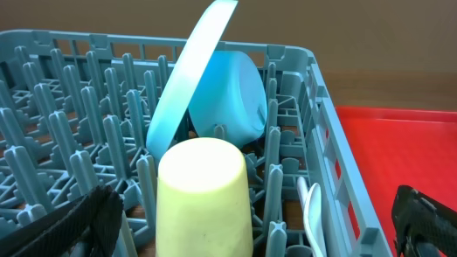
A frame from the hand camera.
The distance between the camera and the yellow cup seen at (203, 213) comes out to 17 centimetres.
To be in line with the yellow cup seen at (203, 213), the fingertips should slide 3 centimetres left.
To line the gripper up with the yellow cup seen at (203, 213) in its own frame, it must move 6 centimetres down.
